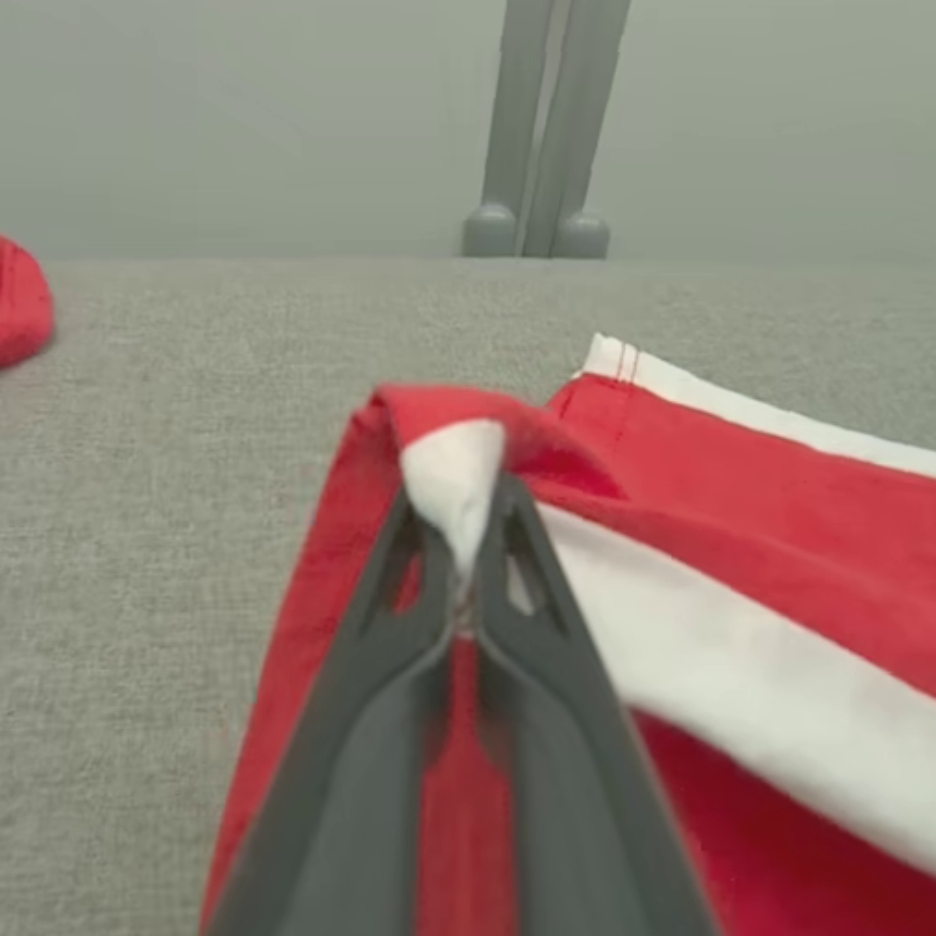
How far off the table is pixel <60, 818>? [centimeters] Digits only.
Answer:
0.0
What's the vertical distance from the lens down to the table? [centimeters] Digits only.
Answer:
17.5
